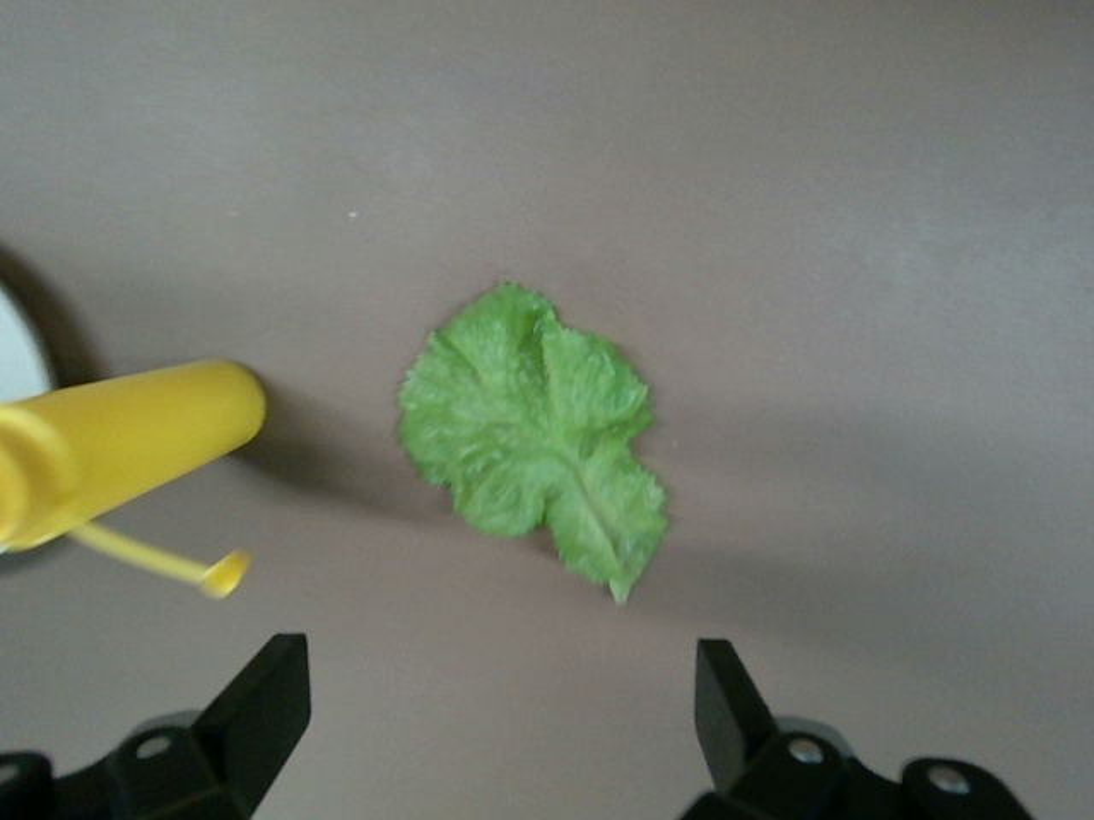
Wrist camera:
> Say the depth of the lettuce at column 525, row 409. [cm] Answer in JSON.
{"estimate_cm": 32.4}
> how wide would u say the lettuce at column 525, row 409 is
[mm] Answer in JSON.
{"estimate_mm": 142}
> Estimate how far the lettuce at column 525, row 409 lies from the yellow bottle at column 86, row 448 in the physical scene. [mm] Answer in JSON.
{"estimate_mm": 178}
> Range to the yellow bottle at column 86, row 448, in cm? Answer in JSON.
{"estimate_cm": 21.6}
